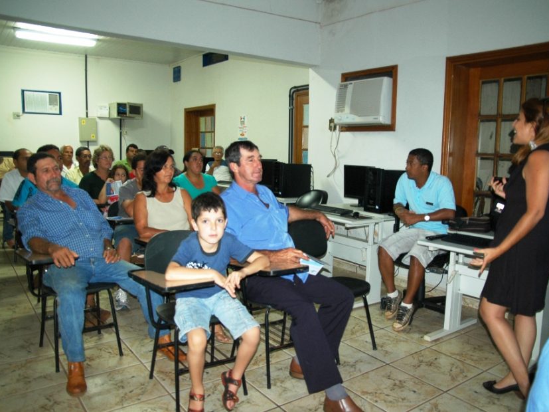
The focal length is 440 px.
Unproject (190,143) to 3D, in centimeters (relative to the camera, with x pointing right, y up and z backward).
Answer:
(-180, 134, -953)

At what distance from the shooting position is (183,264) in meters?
2.10

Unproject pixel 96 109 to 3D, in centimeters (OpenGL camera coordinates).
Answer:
(-371, 201, -931)

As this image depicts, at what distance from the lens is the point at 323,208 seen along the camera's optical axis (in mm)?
4133

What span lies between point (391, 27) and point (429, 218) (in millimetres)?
2055

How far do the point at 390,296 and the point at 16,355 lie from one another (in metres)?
2.66

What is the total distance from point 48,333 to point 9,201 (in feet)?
7.93

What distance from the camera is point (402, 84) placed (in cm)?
424

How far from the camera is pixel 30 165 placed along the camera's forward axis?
282 centimetres

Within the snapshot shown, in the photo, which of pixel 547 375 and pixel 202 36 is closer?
pixel 547 375

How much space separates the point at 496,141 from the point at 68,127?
815cm

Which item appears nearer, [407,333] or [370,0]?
[407,333]

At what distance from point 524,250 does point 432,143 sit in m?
2.06

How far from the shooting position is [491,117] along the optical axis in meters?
3.83

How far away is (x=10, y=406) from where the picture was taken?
223cm

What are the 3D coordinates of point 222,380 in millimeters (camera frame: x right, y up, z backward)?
(-258, -870, -2218)

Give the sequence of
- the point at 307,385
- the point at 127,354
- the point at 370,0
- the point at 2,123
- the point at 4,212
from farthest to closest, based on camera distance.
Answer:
1. the point at 2,123
2. the point at 4,212
3. the point at 370,0
4. the point at 127,354
5. the point at 307,385

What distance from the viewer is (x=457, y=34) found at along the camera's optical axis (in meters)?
3.76

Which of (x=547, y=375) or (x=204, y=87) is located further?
(x=204, y=87)

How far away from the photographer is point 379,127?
4494 mm

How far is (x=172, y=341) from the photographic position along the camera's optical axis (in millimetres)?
2920

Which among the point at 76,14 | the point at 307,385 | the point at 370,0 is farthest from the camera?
the point at 370,0

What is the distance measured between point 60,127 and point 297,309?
8412mm
